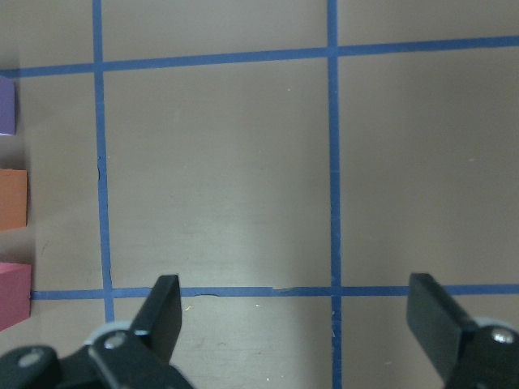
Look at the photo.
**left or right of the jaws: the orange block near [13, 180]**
Looks like left.

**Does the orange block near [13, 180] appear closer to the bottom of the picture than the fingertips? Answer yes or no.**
No.

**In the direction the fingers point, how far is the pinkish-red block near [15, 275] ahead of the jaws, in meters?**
That'd be 0.208 meters.

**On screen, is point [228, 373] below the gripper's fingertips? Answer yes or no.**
Yes.

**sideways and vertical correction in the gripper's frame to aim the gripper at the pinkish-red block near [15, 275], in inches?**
The gripper should go 10.8 inches left and 3.6 inches down.

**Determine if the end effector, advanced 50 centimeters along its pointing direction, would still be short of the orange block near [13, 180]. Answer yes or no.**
No

